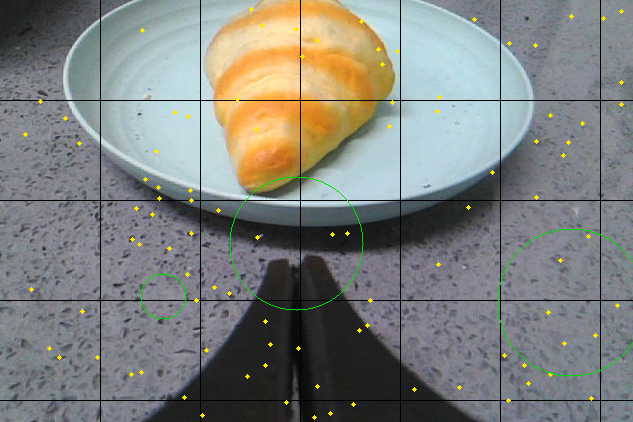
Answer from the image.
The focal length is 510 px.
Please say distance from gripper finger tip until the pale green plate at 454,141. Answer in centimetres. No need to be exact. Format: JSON {"answer_cm": 14}
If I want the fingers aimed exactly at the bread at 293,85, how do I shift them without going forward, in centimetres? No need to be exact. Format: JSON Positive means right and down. {"right_cm": 0, "down_cm": -3}
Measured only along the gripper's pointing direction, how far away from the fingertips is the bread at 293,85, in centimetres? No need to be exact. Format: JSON {"answer_cm": 9}
